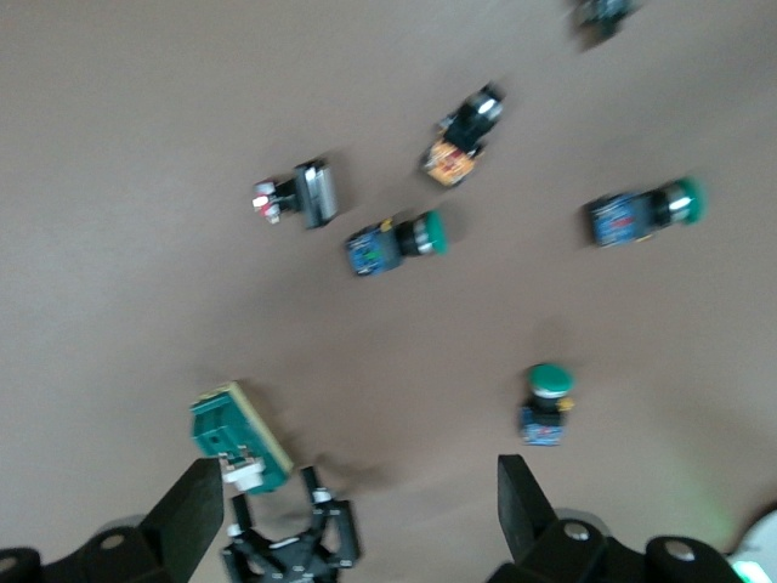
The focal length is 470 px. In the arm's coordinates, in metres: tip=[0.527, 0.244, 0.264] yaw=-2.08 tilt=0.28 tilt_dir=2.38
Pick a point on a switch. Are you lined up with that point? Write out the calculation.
Switch: at (237, 430)
Where the gripper would land: (394, 255)
Offset right in the picture ≈ -0.153 m
Offset up in the picture ≈ -0.175 m
Picture right, in the arm's axes = (cos(yaw), sin(yaw)) = (cos(-2.08), sin(-2.08)) = (-0.487, -0.873)
Picture up, in the arm's axes = (-sin(yaw), cos(yaw)) = (0.873, -0.487)
Move = offset right * picture right + offset up * picture up = -0.153 * (-0.487, -0.873) + (-0.175) * (0.873, -0.487) = (-0.078, 0.219) m
Target = tip + move = (0.527, 0.244) + (-0.078, 0.219) = (0.449, 0.463) m
Distance to move = sqrt((-0.078)^2 + 0.219^2) = 0.232 m
Lined up (within 0.02 m)? 0.232 >= 0.02, so no
